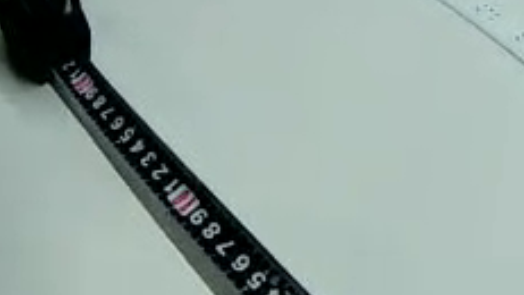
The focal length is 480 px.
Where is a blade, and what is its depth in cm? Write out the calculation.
Location: (203, 232)
Opposite edges: (176, 245), (221, 200)
Size in the image = √((221 − 176)² + (245 − 200)²) = 64 px
Actual size ≈ 2.8 cm
Depth = focal length × actual size ÷ size in the image = 480 × 2.8 ÷ 64 = 21.0 cm
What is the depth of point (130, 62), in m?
0.276
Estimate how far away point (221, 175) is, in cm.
23.7
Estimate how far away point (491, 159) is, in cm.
26.0
